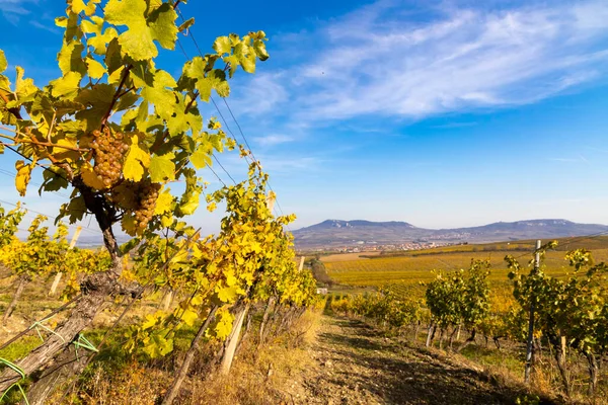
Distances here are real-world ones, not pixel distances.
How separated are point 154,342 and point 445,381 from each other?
9.76m

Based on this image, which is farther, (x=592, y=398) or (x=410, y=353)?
(x=410, y=353)

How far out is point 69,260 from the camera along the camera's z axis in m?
15.5

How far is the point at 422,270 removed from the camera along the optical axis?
78.2m

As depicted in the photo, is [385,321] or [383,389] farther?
[385,321]

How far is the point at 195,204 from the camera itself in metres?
2.14

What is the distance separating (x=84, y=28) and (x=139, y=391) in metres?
5.63

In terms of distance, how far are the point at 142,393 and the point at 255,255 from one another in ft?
9.46

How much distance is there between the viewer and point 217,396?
18.7ft

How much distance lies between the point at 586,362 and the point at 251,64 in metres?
19.6

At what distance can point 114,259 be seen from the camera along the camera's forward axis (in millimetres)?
1666

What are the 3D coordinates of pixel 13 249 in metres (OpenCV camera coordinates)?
(-12.65, 2.05, 13.33)

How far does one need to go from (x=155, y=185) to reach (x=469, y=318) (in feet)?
53.5

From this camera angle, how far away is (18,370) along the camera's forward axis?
1.29 metres

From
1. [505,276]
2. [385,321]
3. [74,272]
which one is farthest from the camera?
[505,276]

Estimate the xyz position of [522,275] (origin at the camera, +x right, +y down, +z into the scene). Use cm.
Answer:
(634, 213, 888)

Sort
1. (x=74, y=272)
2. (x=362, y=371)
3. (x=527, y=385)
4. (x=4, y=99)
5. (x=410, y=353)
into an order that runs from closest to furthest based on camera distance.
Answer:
(x=4, y=99)
(x=527, y=385)
(x=362, y=371)
(x=410, y=353)
(x=74, y=272)

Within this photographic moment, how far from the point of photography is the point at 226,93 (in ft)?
4.73

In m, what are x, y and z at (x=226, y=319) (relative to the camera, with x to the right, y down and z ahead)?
(-0.97, 1.46, 3.83)

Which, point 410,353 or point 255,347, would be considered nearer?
point 255,347

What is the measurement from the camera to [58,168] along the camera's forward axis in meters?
1.50

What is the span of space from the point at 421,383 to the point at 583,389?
17.0ft

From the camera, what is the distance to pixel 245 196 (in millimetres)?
6547
